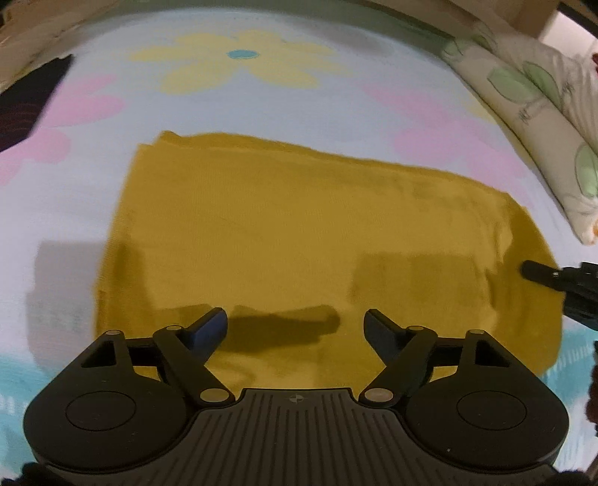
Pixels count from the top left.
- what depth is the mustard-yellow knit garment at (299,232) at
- 18.9 centimeters.
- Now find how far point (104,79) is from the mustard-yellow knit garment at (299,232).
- Roughly 33.9 centimeters.
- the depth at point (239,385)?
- About 13.9 centimeters from the camera.
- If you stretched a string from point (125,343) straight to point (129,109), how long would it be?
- About 26.3 centimeters apart.
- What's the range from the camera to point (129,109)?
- Approximately 22.9 centimeters.
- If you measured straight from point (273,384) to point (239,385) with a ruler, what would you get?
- I'd say 1.9 centimeters.
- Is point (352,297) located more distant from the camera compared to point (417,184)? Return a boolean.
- false
